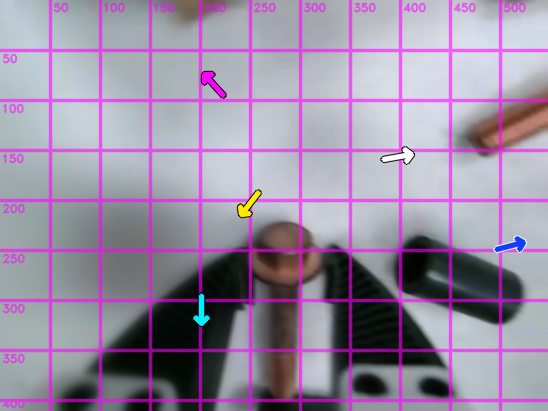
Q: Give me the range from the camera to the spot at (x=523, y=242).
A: roughly 11.8 centimeters
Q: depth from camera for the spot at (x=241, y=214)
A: roughly 10.9 centimeters
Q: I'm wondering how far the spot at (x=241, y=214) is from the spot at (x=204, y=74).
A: roughly 3.8 centimeters
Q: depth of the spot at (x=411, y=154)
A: roughly 10.2 centimeters
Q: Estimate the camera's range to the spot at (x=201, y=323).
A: roughly 9.6 centimeters
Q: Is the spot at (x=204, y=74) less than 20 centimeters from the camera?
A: yes
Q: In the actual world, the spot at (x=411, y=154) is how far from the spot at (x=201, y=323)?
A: roughly 6.9 centimeters
